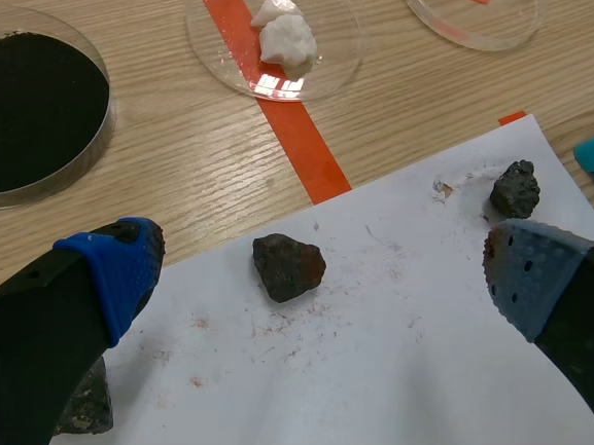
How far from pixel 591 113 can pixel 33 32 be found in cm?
29.3

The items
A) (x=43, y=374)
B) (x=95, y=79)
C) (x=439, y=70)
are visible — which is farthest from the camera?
(x=439, y=70)

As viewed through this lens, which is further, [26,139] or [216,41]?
[216,41]

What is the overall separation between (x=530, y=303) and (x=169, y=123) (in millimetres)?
154

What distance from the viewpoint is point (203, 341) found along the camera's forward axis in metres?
0.15

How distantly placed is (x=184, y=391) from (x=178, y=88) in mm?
132

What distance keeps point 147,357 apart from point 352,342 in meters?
0.08

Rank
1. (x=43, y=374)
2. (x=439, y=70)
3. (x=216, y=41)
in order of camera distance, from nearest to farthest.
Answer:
(x=43, y=374), (x=216, y=41), (x=439, y=70)

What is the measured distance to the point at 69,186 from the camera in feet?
0.53

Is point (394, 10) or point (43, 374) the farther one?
point (394, 10)

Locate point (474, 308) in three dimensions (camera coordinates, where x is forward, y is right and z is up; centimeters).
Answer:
(17.4, 7.6, -3.7)

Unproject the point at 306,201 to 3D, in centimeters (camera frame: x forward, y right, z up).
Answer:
(17.8, 0.4, 0.9)

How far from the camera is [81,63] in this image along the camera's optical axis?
18.0 centimetres

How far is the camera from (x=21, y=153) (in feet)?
0.52

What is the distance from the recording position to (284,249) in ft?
0.49

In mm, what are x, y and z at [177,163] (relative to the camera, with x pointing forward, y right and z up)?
(173, -51, 25)

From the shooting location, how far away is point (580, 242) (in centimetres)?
8.4

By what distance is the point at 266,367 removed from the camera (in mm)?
148

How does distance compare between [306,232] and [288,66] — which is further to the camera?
[288,66]

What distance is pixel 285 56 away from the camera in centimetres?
19.5

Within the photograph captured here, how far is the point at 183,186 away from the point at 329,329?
84 mm

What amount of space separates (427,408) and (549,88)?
19.4 cm

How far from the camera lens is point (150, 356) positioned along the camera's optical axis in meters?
0.14
